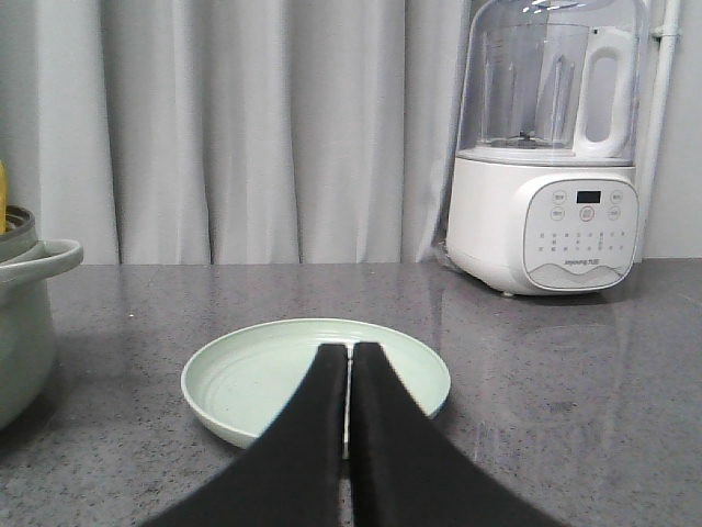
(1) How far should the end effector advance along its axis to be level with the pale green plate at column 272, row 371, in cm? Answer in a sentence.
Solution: To be level with the pale green plate at column 272, row 371, the gripper must still advance 28.7 centimetres.
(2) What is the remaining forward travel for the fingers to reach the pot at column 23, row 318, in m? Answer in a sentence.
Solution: The remaining forward travel before the fingers are even with the pot at column 23, row 318 is 0.215 metres.
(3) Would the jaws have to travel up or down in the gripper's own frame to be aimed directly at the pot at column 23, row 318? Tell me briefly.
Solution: Move the gripper down.
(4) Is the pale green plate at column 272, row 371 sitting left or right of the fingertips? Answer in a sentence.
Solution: To center on the pale green plate at column 272, row 371, the arm must translate left.
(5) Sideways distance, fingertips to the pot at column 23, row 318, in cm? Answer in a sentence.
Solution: To be in line with the pot at column 23, row 318, the fingertips should slide 21.1 centimetres left.
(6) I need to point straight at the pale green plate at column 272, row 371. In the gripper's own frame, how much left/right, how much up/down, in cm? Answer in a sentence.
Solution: It's 6.4 centimetres left and 19.1 centimetres down in the gripper's frame.
